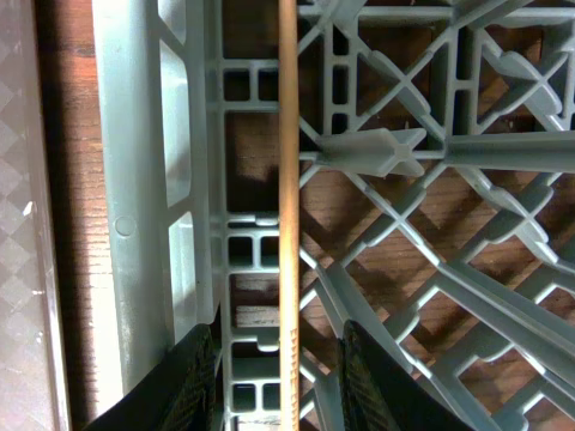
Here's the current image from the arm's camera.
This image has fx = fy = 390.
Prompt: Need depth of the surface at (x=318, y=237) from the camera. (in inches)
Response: 7.1 inches

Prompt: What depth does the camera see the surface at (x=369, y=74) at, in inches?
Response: 6.3 inches

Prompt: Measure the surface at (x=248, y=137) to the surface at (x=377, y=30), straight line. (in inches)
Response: 2.8 inches

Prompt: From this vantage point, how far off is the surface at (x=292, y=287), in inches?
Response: 6.2 inches

